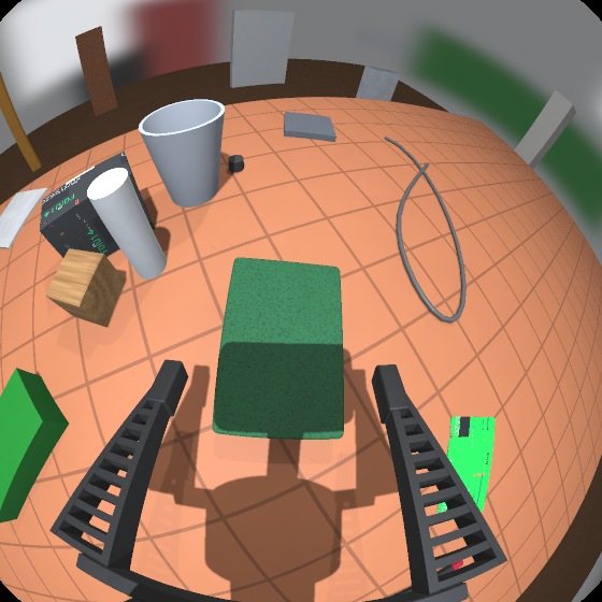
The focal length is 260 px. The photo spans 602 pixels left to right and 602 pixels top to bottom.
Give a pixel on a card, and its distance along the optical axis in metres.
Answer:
[471, 455], 0.143 metres

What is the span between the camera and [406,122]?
370 millimetres

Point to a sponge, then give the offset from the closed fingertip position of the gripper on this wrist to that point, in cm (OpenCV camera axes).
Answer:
[281, 353], offset (0.0, -0.3, 3.2)

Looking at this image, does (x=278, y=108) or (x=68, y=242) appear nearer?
(x=68, y=242)

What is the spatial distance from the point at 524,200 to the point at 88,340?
2.215 feet

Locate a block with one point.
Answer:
(86, 286)

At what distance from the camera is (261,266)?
15.8 centimetres

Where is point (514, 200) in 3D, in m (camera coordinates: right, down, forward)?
(0.392, -0.185, 0.329)

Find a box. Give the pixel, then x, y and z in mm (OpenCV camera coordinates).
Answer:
(79, 215), at (-156, -60, 124)

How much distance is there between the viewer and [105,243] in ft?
0.526

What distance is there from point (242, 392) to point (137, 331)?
0.301ft

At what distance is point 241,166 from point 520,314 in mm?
340

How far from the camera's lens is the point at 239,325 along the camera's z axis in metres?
0.140

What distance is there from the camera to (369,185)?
0.821 feet

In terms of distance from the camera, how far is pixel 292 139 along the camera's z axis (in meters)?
0.273

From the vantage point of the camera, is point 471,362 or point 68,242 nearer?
point 68,242

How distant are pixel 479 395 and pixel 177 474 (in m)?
0.230

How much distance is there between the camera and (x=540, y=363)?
0.618 feet

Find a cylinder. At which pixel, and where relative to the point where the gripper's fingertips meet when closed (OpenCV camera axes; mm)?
(127, 221), offset (-88, -76, 12)

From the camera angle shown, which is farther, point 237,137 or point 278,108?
point 278,108

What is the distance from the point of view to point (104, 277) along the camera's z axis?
137mm

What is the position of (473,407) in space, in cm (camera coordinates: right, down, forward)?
(13.9, 8.6, 16.1)

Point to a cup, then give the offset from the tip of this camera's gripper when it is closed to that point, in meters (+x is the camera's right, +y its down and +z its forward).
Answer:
(186, 149), offset (-0.070, -0.137, 0.039)
